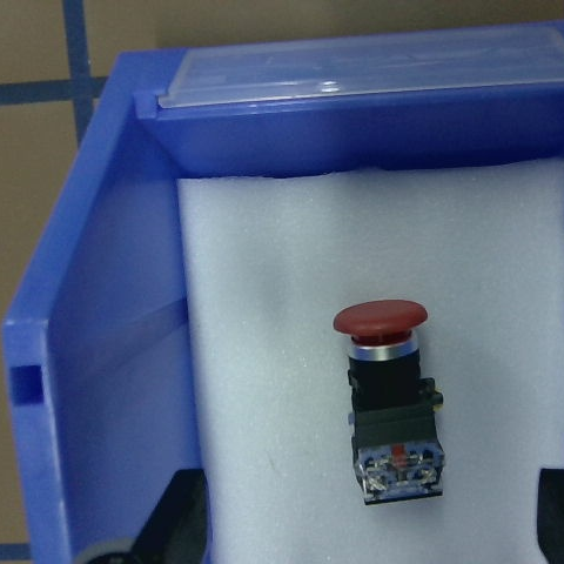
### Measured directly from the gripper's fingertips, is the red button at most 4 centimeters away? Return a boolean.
false

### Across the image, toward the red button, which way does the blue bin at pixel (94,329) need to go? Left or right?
right

